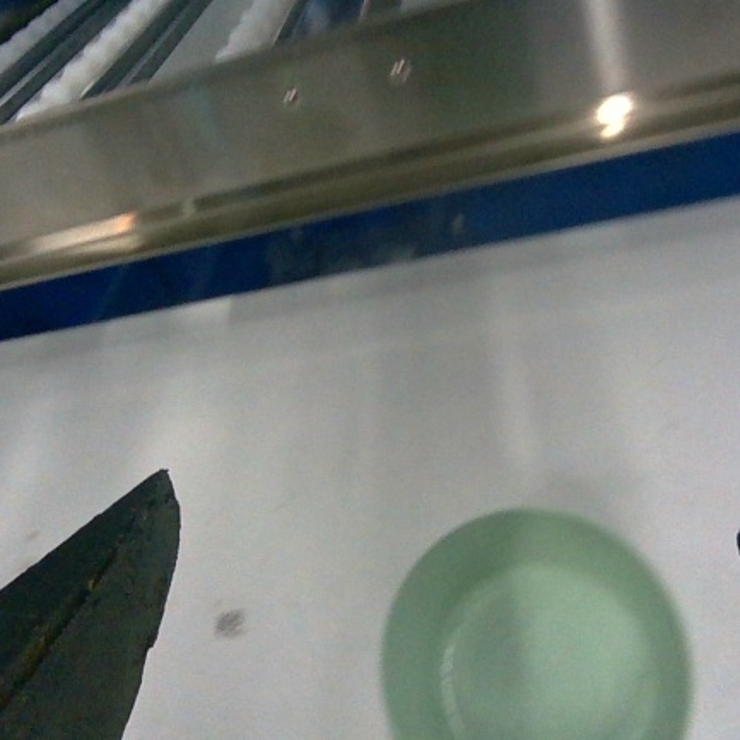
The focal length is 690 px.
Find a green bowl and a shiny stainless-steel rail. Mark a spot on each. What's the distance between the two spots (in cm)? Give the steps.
Green bowl: pixel (532, 629), depth ≈ 31.4 cm
Shiny stainless-steel rail: pixel (691, 31), depth ≈ 31.6 cm
Gap across the image ≈ 28.7 cm
Depth gap = 31.6 − 31.4 = 0.2 cm
Total distance = √(gap across the image² + depth gap²) = √(28.7² + 0.2²) = 28.7 cm
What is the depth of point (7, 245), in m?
0.419
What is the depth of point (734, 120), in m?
0.350
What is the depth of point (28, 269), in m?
0.434
